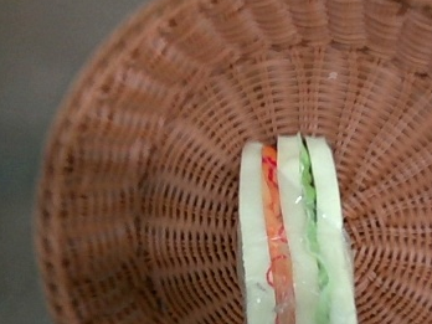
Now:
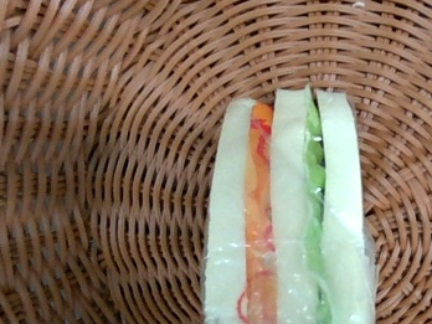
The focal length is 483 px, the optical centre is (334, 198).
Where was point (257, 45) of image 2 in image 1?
[262, 104]
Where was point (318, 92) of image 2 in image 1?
[306, 137]
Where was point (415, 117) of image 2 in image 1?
[373, 153]
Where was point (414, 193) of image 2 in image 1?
[373, 206]
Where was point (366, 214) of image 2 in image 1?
[343, 220]
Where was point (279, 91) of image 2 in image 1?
[279, 137]
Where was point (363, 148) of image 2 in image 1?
[338, 175]
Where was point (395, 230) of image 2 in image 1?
[361, 233]
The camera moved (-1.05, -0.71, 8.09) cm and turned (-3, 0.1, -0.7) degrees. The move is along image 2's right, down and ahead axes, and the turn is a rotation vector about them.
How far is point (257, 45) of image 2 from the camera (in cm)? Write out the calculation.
In image 1: (262, 104)
Lens distortion: small
Corrected for the turn = (262, 104) rotated by (3, -0.1, 0.7) degrees = (262, 77)
Parallax in y = 77 - 45 = 32 px
Pixels from centre = 77 - 198 = -121 px
Depth = (focal length · move down - pixels from centre · move ahead) / parallax = (483 · (-0.71) - (-121) · 8.09) / 32 = (-342.93 - (-978.89)) / 32 = 635.96 / 32 = 19.9 cm
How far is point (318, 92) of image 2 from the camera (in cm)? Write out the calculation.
In image 1: (306, 137)
Lens distortion: small
Corrected for the turn = (306, 137) rotated by (3, -0.1, 0.7) degrees = (306, 111)
Parallax in y = 111 - 92 = 19 px
Pixels from centre = 111 - 198 = -87 px
Depth = (focal length · move down - pixels from centre · move ahead) / parallax = (483 · (-0.71) - (-87) · 8.09) / 19 = (-342.93 - (-703.83)) / 19 = 360.9 / 19 = 19.0 cm
